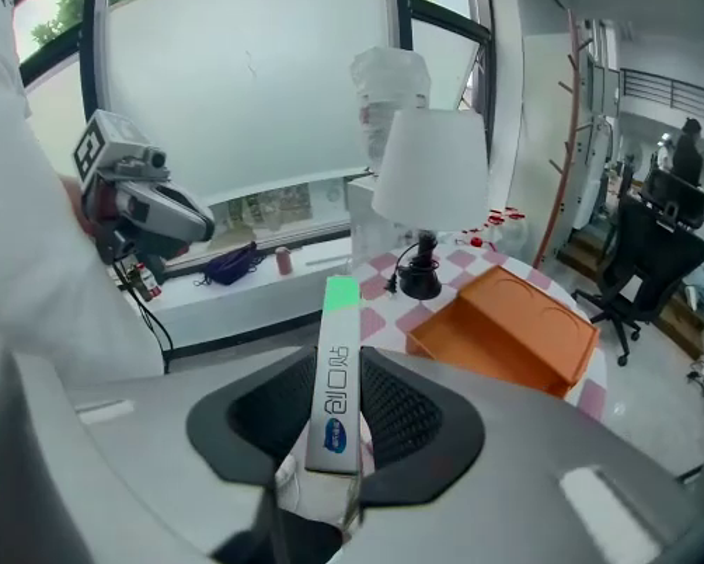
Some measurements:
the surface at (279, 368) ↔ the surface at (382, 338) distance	32.9 cm
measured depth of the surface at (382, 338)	39.7 cm
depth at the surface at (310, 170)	112.3 cm
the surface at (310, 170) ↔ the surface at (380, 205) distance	98.8 cm
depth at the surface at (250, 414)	7.0 cm
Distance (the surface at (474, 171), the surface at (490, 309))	22.8 cm
